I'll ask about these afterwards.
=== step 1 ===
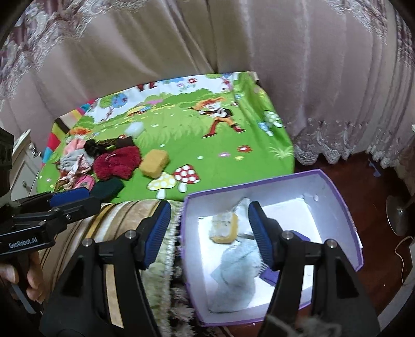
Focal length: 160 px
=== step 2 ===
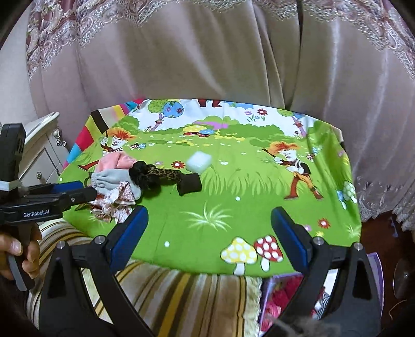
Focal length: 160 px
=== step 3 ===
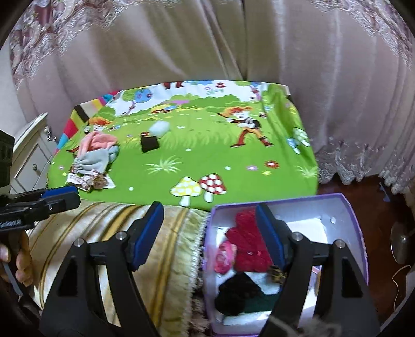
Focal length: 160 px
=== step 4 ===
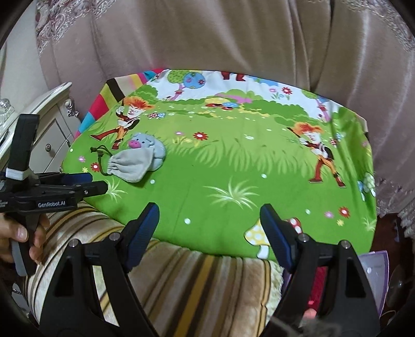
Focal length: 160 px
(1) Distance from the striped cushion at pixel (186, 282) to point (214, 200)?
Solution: The direct distance between point (214, 200) and the striped cushion at pixel (186, 282) works out to 163 millimeters.
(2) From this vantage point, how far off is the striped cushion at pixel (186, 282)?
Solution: From the lens, the striped cushion at pixel (186, 282) is about 141 millimeters away.
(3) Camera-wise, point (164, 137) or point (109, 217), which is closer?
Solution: When point (164, 137) and point (109, 217) are compared by distance to the camera, the closer is point (109, 217).
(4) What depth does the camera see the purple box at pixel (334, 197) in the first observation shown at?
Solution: The z-distance from the camera to the purple box at pixel (334, 197) in the first observation shown is 258 millimeters.
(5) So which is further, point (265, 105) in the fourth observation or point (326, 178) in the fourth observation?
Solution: Of point (265, 105) in the fourth observation and point (326, 178) in the fourth observation, the more distant from the viewpoint is point (265, 105) in the fourth observation.
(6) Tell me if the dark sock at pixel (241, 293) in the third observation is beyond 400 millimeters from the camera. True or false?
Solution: false
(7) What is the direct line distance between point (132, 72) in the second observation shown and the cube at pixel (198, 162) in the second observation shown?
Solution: The segment joining point (132, 72) in the second observation shown and the cube at pixel (198, 162) in the second observation shown has a length of 543 millimeters.
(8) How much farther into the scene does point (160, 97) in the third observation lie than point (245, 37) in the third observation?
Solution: The distance from the camera to point (160, 97) in the third observation minus the distance to point (245, 37) in the third observation comes out to 215 millimeters.
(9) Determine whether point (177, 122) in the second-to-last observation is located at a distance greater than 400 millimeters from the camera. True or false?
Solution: true
